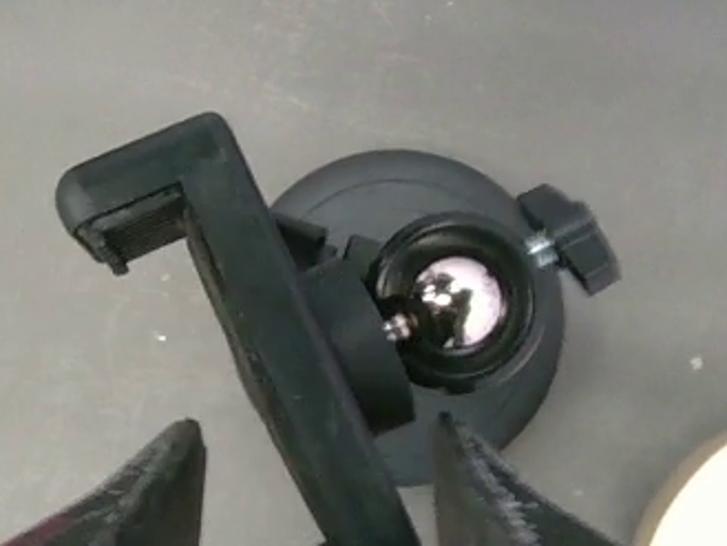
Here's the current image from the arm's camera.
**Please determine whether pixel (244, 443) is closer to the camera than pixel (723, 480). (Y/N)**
N

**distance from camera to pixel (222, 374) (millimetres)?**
299 millimetres

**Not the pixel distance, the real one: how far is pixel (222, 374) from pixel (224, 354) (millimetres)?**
7 millimetres

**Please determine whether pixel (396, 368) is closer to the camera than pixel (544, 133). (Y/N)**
Y

